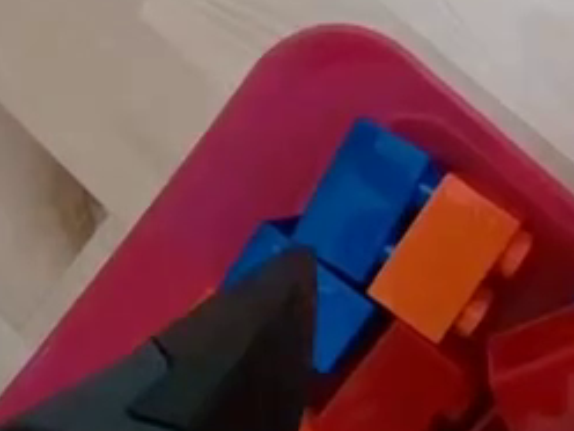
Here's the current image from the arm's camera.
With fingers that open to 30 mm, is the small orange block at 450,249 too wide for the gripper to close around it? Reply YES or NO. NO
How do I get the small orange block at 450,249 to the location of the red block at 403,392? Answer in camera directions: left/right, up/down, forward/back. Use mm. left by 9, then down by 31, then forward by 6
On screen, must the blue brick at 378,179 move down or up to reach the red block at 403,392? down
